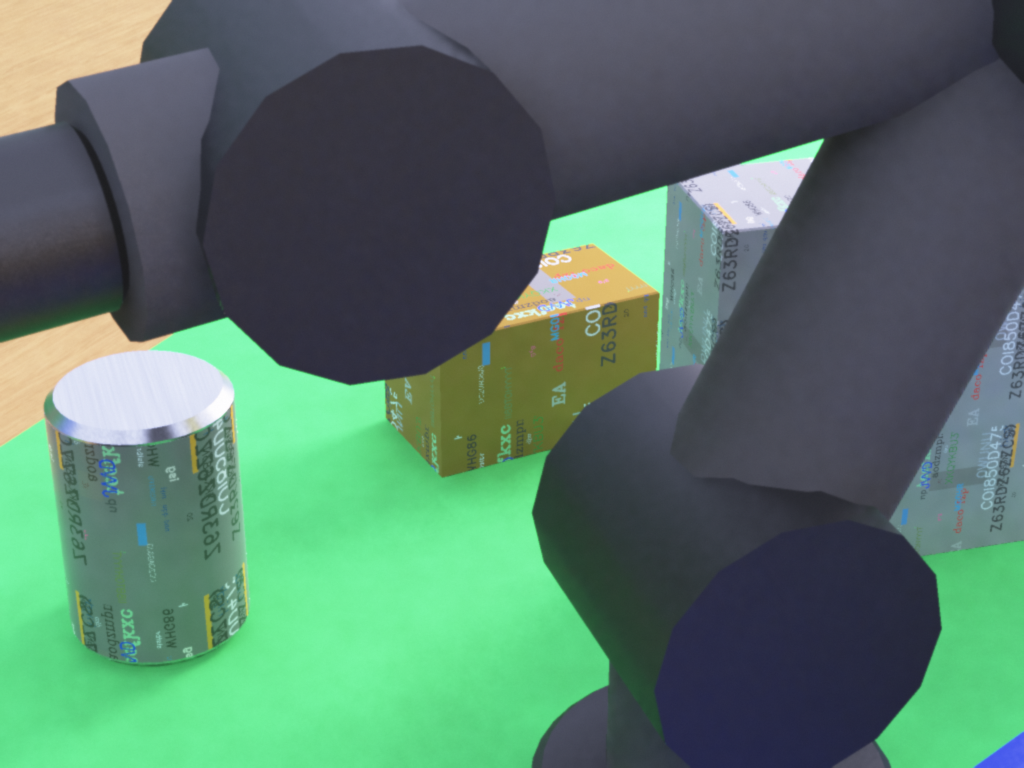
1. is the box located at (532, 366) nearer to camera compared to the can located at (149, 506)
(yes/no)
No.
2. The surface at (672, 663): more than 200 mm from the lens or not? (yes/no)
Yes.
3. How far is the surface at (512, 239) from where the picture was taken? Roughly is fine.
About 527 mm.
